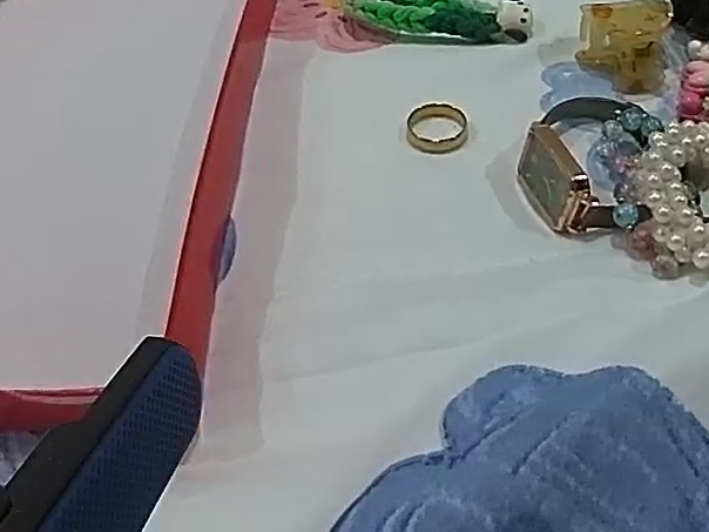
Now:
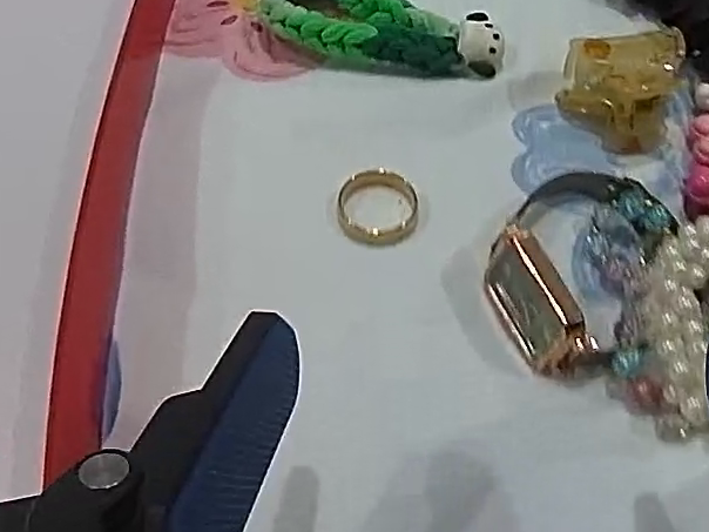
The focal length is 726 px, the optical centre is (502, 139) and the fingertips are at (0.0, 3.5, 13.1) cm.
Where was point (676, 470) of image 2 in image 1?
[668, 294]
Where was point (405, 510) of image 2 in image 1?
[452, 315]
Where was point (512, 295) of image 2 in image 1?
[537, 177]
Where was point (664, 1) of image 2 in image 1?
out of view
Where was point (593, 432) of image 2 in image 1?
[601, 269]
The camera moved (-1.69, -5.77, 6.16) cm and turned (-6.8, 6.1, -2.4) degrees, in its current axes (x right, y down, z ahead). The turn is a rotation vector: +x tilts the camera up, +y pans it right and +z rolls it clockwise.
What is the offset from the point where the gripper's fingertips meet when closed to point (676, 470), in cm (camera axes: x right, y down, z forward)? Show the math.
In image 1: (668, 294)
Lens distortion: too large to triangulate
Estimated depth ≈ 16.0 cm
Right of the camera ≈ 4.2 cm
Down from the camera ≈ 8.1 cm
Offset = (right, down, depth) - fingertips = (4.2, 8.1, 16.0) - (0.0, 3.5, 13.1) = (4.2, 4.6, 2.9) cm
Between the fingers? no
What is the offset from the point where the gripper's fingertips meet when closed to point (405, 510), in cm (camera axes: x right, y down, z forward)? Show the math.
In image 1: (452, 315)
Lens distortion: too large to triangulate
Estimated depth ≈ 14.9 cm
Right of the camera ≈ -2.2 cm
Down from the camera ≈ 8.4 cm
Offset = (right, down, depth) - fingertips = (-2.2, 8.4, 14.9) - (0.0, 3.5, 13.1) = (-2.2, 4.9, 1.8) cm
Between the fingers? no
